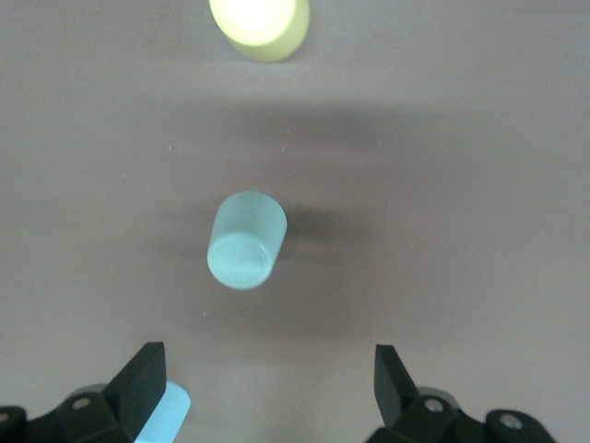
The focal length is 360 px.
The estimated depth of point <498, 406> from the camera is 47.9 cm.
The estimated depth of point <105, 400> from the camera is 11.3 cm.
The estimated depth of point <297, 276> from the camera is 40.5 cm.
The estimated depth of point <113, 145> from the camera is 35.0 cm.
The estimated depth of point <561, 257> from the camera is 38.6 cm.
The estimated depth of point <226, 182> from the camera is 36.3 cm.
